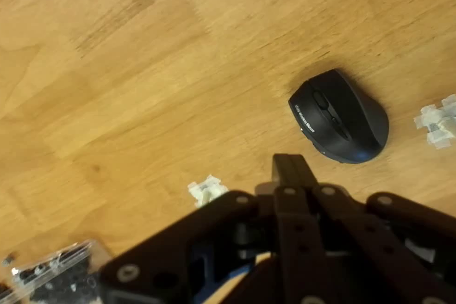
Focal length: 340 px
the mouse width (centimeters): 6.9
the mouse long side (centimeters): 10.0
